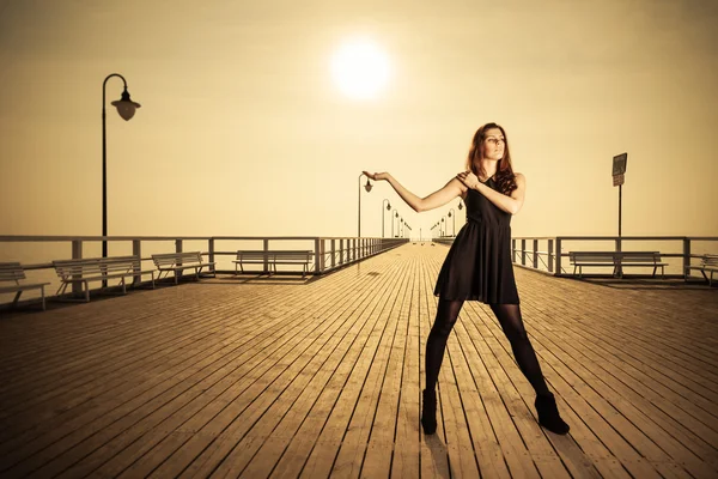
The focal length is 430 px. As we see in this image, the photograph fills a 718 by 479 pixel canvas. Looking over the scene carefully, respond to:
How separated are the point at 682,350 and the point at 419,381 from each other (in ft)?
9.89

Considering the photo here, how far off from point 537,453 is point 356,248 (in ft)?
57.9

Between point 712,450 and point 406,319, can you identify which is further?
point 406,319

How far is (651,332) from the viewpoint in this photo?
17.3ft

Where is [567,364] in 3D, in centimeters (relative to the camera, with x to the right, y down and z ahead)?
(190, 114, 388)

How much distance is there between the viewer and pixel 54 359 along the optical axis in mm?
4031

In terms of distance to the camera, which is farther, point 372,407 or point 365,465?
point 372,407

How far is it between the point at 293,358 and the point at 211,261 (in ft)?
30.3

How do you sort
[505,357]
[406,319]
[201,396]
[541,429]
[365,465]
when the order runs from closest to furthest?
[365,465] → [541,429] → [201,396] → [505,357] → [406,319]

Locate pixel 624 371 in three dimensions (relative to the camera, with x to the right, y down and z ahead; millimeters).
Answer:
(2287, 1141, 3684)

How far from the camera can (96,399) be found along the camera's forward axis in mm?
3035

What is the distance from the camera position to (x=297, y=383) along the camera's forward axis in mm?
3373

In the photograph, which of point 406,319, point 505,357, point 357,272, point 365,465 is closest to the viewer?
point 365,465

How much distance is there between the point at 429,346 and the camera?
249 cm

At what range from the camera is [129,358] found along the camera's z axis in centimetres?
406

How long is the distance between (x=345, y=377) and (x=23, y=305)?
644cm

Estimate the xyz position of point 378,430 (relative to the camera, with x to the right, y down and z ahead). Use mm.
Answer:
(117, 1132, 2533)

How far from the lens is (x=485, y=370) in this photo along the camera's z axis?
373 cm

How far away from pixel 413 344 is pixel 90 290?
7.21 m

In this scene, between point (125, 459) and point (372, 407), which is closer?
point (125, 459)

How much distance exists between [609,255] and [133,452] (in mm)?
12102

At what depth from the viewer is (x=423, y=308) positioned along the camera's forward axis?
7.00m

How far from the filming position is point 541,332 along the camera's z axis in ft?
17.2
